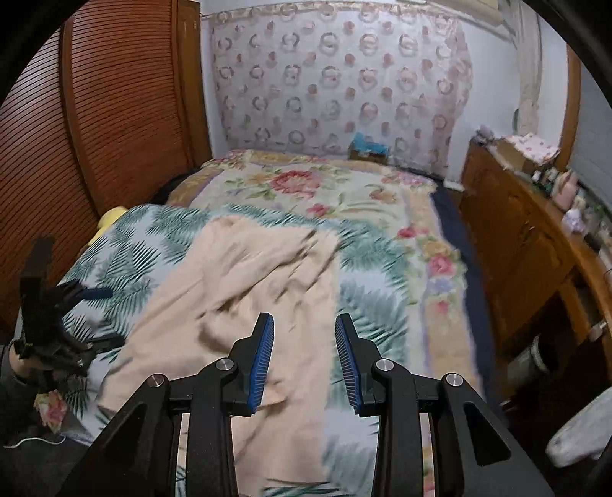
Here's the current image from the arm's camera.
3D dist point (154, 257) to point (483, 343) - 0.86 metres.
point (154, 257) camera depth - 0.37 metres.
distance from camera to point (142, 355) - 0.22 metres.
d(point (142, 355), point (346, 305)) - 0.27 metres.
